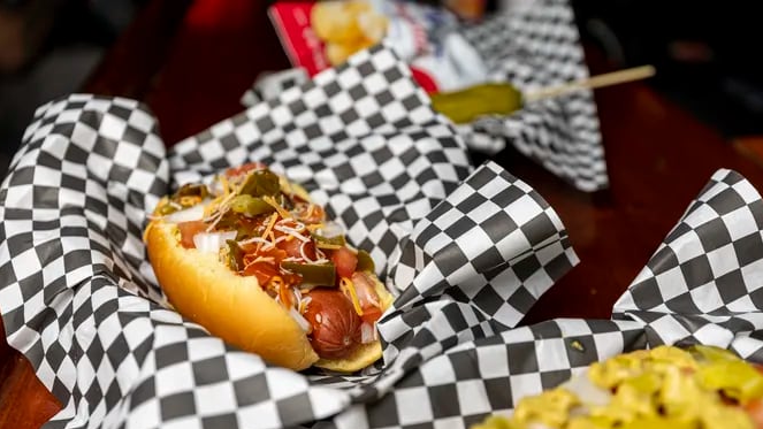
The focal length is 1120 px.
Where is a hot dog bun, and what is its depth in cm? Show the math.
Location: (243, 291)
Edges: (158, 208), (381, 353)
Size in the image = sqrt((381 - 158)**2 + (353 - 208)**2) = 266 px
True size ~ 13.1 cm
Distance = focal length * true size / size in the image = 1120 * 13.1 / 266 = 55.2 cm
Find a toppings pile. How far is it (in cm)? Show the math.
Location: (282, 253)
Edges: (188, 184), (376, 334)
Size in the image = sqrt((376 - 188)**2 + (334 - 184)**2) = 241 px
True size ~ 12.1 cm
Distance = focal length * true size / size in the image = 1120 * 12.1 / 241 = 56.2 cm
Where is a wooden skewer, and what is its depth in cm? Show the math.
Location: (593, 82)
Edges: (524, 97), (654, 69)
Size in the image = sqrt((654 - 524)**2 + (97 - 69)**2) = 133 px
True size ~ 8.5 cm
Distance = focal length * true size / size in the image = 1120 * 8.5 / 133 = 71.6 cm
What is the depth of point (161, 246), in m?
0.574
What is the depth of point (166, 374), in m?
0.462
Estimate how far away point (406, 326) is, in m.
0.520
